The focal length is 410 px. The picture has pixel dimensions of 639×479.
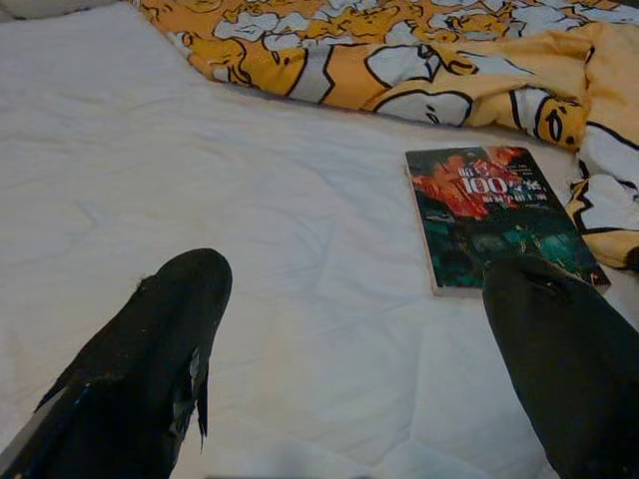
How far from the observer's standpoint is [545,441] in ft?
0.245

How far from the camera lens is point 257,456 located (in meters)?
0.264

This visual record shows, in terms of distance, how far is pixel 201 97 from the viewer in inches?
24.21

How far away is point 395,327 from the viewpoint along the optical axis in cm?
33.1

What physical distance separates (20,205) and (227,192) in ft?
0.724

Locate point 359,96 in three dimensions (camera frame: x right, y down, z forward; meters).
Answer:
(0.050, -0.200, 0.561)

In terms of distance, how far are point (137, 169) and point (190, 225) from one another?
13.2 centimetres

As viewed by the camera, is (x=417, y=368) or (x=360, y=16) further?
(x=360, y=16)

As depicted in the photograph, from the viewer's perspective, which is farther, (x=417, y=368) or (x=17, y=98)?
(x=17, y=98)

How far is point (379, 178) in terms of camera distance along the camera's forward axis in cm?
47.1

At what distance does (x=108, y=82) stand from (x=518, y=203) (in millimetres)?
640

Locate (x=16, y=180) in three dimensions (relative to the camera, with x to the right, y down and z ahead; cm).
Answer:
(-35.6, -7.1, 46.9)

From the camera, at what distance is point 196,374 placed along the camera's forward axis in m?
0.080

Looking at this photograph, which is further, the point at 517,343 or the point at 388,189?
the point at 388,189

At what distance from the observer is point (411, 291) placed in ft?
1.169

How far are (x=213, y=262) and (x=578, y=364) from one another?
3.02 inches

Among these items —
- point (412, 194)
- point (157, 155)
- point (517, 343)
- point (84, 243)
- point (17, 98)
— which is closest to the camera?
point (517, 343)

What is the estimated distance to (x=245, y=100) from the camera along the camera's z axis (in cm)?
60.7

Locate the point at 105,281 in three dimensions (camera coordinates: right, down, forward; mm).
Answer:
(-194, 36, 361)

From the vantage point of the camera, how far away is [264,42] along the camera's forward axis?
74.9cm

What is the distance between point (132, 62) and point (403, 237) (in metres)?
0.605

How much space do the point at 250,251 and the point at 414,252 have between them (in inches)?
6.15

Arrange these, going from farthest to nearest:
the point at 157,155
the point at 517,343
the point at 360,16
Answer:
1. the point at 360,16
2. the point at 157,155
3. the point at 517,343
